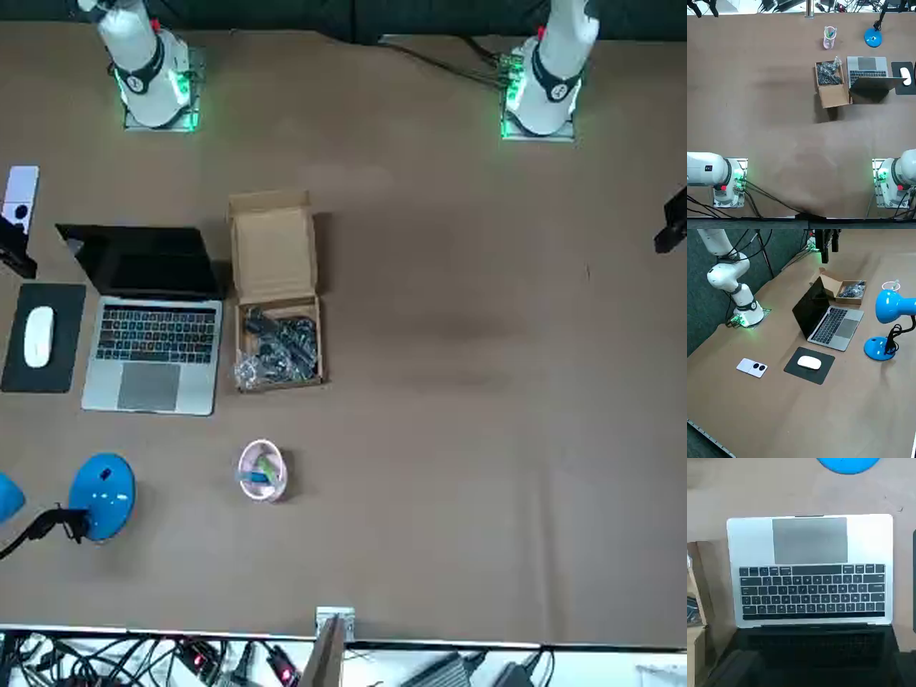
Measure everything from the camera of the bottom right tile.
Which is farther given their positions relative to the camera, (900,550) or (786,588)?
(786,588)

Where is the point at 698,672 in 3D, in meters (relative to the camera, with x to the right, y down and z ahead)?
(-0.175, 0.172, 0.552)

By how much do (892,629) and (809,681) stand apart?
0.654ft

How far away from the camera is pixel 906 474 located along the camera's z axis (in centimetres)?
51.4

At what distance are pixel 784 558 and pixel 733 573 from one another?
0.337 ft

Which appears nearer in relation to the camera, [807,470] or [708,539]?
[807,470]

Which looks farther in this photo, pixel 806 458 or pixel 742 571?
pixel 742 571

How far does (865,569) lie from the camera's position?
554 millimetres

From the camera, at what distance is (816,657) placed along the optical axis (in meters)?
0.50

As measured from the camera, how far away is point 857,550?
549 millimetres

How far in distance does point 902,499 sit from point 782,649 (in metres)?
0.34

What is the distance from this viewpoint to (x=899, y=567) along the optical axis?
1.801 ft

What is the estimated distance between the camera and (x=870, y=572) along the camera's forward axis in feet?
1.82

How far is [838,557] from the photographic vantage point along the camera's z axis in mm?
556

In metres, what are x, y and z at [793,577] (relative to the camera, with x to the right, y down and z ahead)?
(-0.014, 0.010, 0.577)

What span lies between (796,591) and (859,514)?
187mm

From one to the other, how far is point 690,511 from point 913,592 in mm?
444

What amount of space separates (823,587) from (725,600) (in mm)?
192

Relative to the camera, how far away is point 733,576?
0.59 m

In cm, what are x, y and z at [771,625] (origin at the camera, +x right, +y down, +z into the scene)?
(-5.5, 10.4, 60.4)

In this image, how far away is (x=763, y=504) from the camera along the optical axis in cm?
56.2
